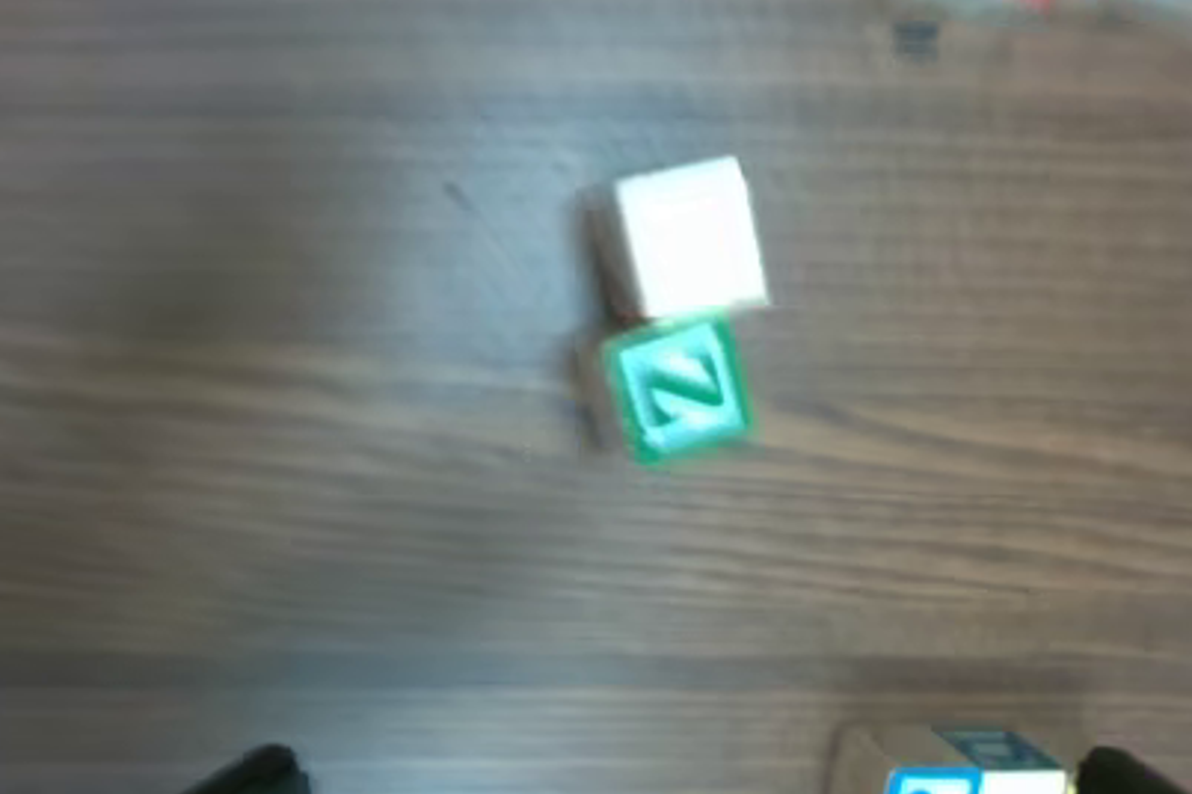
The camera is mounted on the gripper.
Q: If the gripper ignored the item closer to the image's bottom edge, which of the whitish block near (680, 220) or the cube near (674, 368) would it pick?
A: the whitish block
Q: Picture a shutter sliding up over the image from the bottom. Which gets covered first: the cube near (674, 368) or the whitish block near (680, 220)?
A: the cube
